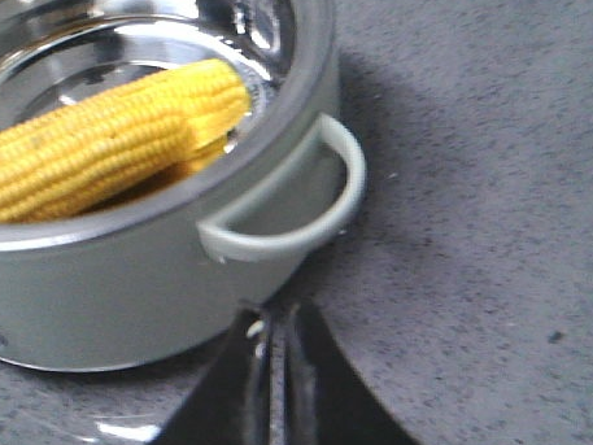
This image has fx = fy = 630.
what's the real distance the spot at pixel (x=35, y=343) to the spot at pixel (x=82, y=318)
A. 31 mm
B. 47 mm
A.
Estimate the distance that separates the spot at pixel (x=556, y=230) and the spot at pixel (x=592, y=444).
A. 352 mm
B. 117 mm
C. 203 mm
B.
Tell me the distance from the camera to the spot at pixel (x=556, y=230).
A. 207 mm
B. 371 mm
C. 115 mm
B.
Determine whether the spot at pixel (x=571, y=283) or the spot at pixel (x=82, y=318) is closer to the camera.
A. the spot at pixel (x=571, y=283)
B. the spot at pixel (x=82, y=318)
B.
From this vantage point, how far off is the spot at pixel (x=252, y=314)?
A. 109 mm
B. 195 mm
A.
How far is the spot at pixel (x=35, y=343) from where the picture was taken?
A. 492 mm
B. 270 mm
B.
